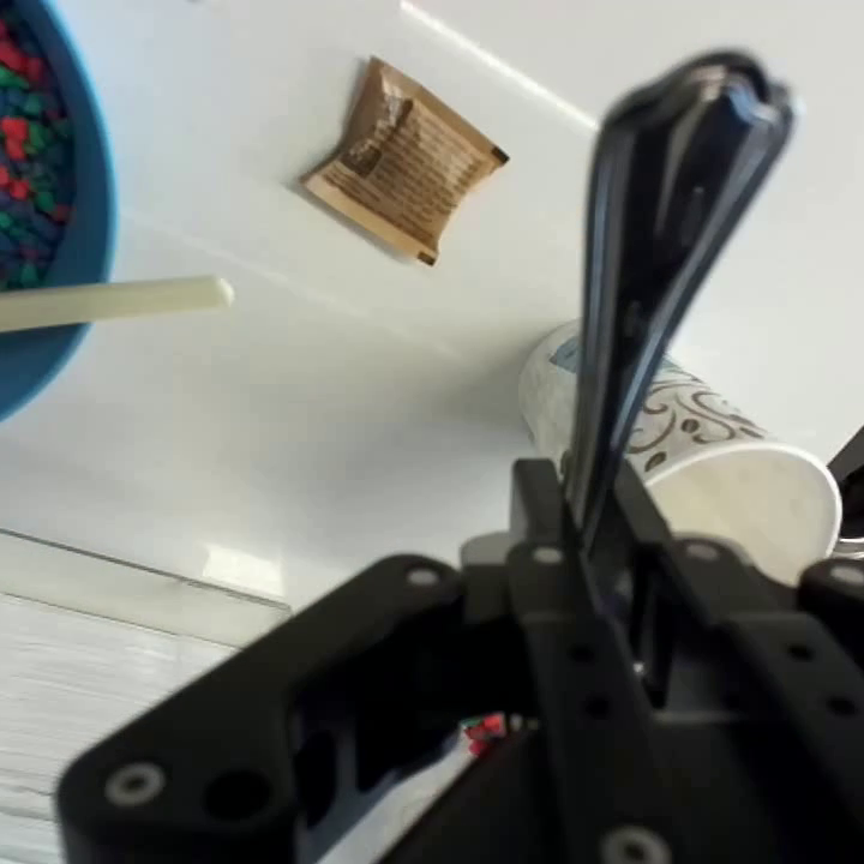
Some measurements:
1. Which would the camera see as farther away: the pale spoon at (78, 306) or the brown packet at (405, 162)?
Between the pale spoon at (78, 306) and the brown packet at (405, 162), the one lying at greater depth is the brown packet.
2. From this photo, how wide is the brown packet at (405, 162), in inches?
The true width of the brown packet at (405, 162) is 1.9in.
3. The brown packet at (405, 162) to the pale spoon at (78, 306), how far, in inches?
The straight-line distance between the brown packet at (405, 162) and the pale spoon at (78, 306) is 4.8in.
